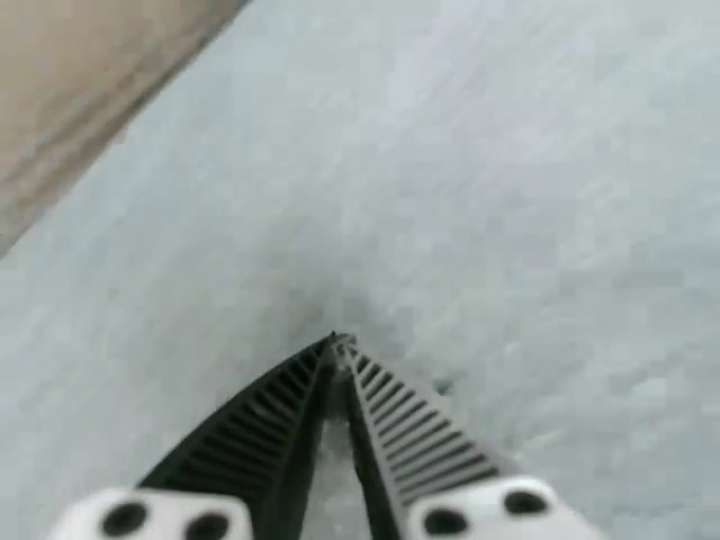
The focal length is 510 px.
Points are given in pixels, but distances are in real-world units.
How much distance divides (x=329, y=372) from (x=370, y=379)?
1.1 centimetres

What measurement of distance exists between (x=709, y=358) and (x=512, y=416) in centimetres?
7.5

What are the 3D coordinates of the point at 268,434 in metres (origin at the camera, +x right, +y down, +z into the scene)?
(-0.017, 0.031, 0.094)

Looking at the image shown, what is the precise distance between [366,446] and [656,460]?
13.7 cm

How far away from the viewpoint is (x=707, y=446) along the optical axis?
0.576ft

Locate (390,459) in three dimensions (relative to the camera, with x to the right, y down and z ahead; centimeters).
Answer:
(0.5, 3.3, 8.8)

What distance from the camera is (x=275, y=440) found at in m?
0.09

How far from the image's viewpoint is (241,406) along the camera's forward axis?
10.2 cm

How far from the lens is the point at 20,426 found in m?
0.26

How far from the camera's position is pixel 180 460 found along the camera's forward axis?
88 mm

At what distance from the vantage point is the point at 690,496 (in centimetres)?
17.2

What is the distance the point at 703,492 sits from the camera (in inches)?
6.73

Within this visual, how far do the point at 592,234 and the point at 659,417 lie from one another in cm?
8.0

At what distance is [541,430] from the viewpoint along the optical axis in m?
0.19

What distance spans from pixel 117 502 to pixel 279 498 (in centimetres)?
2.5

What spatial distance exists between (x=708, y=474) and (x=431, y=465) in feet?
0.47

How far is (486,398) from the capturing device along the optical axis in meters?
0.20

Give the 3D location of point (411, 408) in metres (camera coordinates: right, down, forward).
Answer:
(0.010, 0.027, 0.101)
